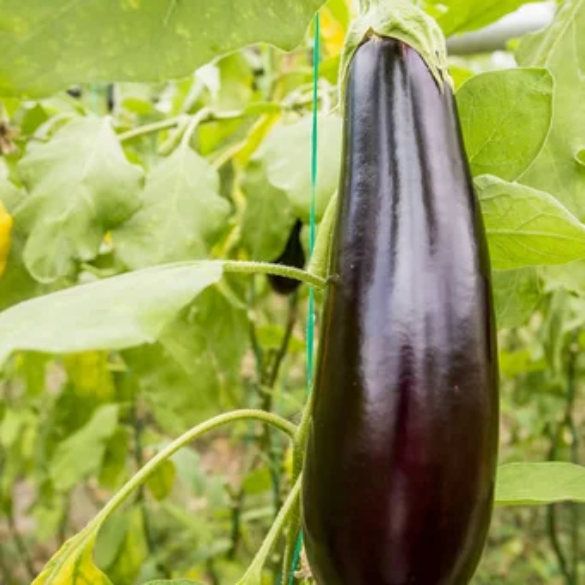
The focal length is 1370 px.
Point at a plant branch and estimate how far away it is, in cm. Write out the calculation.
Location: (184, 443)
Opposite edges: (90, 523), (277, 415)
Size in the image = √((277 - 90)² + (523 - 415)²) = 216 px
Physical size ≈ 8.6 cm
Depth = focal length × physical size / size in the image = 1370 × 8.6 / 216 = 54.5 cm
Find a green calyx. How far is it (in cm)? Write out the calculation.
Location: (401, 30)
Opposite edges: (348, 31), (444, 40)
Size in the image = √((444 - 348)² + (40 - 31)²) = 96 px
Physical size ≈ 3.6 cm
Depth = focal length × physical size / size in the image = 1370 × 3.6 / 96 = 51.4 cm
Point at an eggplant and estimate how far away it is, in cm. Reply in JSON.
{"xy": [401, 360], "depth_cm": 44.5}
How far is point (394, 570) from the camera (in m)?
0.445
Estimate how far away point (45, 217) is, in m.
0.729
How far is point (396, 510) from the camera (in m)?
0.443
